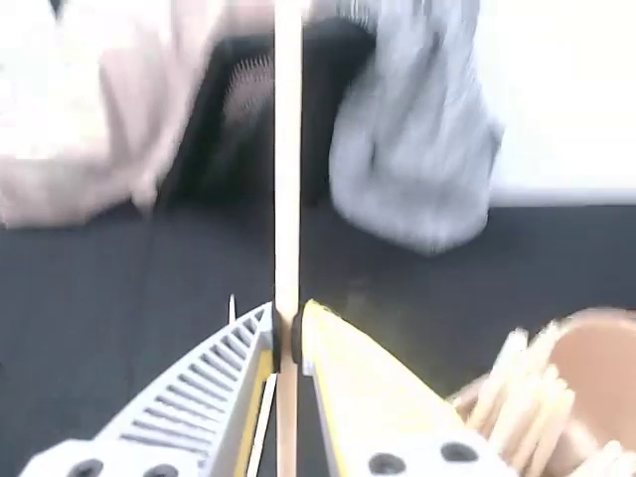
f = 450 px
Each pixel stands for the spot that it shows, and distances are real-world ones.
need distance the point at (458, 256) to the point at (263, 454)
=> Looks like 260 millimetres.
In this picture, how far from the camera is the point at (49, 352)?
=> It's roughly 366 millimetres from the lens.
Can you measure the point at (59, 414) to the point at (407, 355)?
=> My estimate is 273 millimetres.
